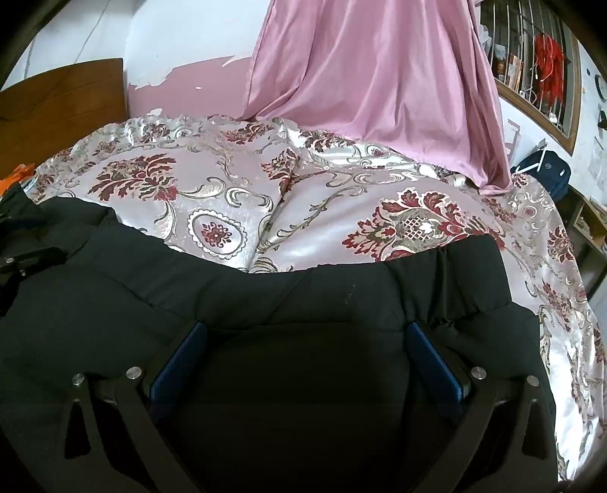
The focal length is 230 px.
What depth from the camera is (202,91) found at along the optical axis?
2.714ft

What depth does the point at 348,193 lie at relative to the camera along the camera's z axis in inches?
11.61

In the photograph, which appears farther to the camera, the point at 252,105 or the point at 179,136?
the point at 252,105

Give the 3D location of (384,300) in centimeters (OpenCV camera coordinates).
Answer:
(4.5, 2.5, 12.5)

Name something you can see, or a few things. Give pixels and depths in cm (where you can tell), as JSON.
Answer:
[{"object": "brown wooden headboard", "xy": [64, 99]}, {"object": "barred window", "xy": [538, 68]}, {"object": "dark blue bag", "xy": [546, 170]}, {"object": "flowered silvery bedspread", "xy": [341, 197], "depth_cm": 29.3}]

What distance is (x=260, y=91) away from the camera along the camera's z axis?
2.354 ft

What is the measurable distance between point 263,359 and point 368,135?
0.925 metres

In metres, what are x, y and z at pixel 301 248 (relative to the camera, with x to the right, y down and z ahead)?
(-0.004, -0.009, 0.253)

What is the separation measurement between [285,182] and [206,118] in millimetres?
623

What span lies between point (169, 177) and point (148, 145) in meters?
0.184

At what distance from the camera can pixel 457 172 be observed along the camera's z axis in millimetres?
638

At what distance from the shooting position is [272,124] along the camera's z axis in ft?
2.064

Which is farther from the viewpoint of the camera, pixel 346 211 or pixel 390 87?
pixel 390 87

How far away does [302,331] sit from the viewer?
0.381 ft

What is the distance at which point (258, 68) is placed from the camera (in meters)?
0.638

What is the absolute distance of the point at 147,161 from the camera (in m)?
0.298

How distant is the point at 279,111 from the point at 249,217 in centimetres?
73.4

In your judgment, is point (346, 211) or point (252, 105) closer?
point (346, 211)
